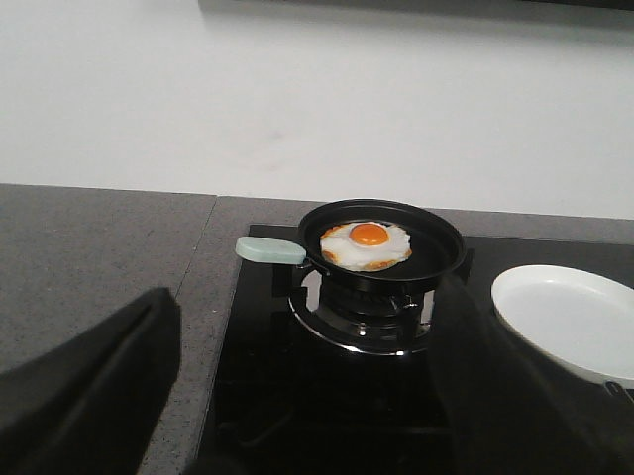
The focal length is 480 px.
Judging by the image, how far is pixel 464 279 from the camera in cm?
56.2

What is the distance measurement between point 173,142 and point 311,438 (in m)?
0.507

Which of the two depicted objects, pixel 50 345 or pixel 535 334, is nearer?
pixel 50 345

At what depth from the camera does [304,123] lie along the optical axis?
0.726 meters

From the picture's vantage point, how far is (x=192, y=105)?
0.709 meters

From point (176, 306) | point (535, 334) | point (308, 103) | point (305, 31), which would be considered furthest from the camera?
point (308, 103)

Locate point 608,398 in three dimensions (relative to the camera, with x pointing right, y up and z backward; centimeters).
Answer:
(4.8, -3.0, -8.1)

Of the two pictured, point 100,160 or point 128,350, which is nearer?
point 128,350

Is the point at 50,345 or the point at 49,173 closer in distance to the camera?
the point at 50,345

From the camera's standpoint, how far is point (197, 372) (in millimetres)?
425

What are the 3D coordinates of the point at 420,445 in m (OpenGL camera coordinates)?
(0.077, -0.173, -0.367)

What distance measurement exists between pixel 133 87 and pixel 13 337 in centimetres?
38.3

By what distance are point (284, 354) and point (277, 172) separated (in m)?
0.372

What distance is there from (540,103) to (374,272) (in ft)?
1.432

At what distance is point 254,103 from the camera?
71.1cm

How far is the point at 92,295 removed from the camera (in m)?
0.517

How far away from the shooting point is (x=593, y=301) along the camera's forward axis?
0.555 metres

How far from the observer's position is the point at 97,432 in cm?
7.5

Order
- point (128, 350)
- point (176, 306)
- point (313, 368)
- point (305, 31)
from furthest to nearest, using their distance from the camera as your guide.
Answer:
point (305, 31) > point (313, 368) > point (176, 306) > point (128, 350)

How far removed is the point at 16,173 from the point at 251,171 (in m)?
0.357

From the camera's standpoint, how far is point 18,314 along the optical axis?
48.1cm

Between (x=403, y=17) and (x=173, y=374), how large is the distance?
654 millimetres

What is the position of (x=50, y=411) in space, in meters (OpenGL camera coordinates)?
(-0.036, -0.027, -0.067)
